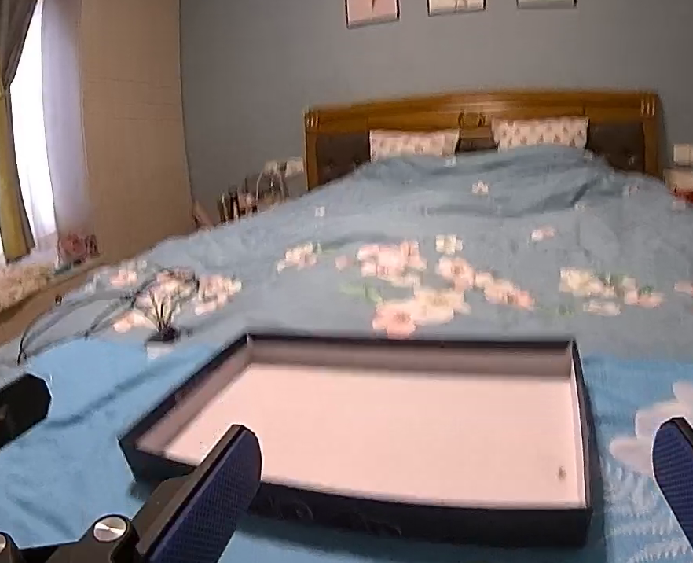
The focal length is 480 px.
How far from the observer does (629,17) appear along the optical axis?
1774mm

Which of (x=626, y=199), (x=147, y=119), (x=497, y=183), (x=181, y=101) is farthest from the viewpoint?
(x=181, y=101)

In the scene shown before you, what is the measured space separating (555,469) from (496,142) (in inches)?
80.47

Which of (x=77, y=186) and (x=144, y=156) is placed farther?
(x=144, y=156)

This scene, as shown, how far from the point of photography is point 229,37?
2.653m

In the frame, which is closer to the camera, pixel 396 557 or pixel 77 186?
pixel 396 557

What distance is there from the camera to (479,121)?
2.155 m

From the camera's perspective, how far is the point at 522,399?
0.332m

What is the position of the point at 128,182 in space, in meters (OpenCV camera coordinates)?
(-1.306, -0.572, 2.600)

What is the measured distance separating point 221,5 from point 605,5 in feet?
7.251

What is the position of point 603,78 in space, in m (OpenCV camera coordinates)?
(1.178, -1.001, 1.929)

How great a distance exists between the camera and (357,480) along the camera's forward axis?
0.921ft

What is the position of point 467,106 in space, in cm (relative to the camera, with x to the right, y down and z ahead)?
(55.3, -85.0, 217.3)

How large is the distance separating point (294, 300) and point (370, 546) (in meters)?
0.530

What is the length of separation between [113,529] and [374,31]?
262.3 centimetres

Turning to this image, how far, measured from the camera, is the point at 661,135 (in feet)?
6.192

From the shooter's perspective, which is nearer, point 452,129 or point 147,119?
point 452,129

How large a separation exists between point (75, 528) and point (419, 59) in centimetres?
244.6

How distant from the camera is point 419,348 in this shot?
1.286 feet

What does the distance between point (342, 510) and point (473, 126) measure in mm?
2201

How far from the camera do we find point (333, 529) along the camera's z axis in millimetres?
242

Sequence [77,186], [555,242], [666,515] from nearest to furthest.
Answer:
[666,515], [555,242], [77,186]

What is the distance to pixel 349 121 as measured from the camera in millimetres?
2437
